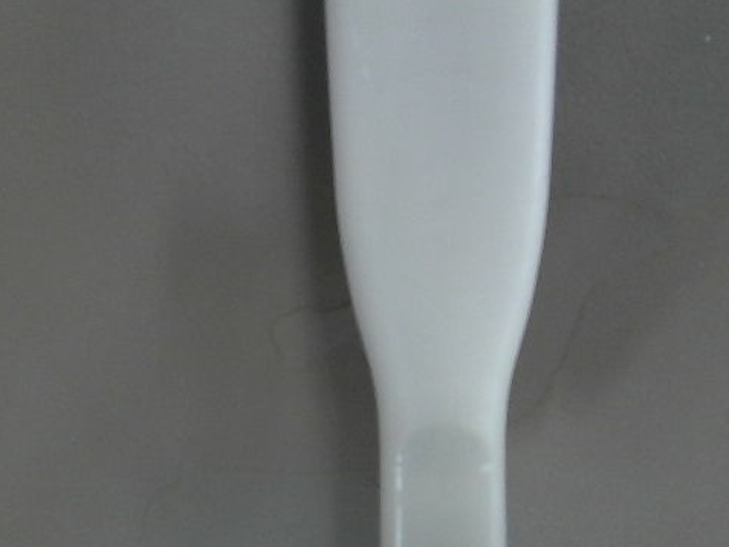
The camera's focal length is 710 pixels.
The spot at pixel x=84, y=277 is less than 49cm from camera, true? Yes.
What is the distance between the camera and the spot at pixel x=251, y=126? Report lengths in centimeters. 18.8cm.
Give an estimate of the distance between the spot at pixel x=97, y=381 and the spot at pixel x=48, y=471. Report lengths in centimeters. 3.3cm.
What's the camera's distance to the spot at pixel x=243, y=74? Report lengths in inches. 7.3in.
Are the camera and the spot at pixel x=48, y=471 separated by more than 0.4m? No.
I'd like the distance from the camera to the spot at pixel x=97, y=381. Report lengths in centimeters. 20.2cm.
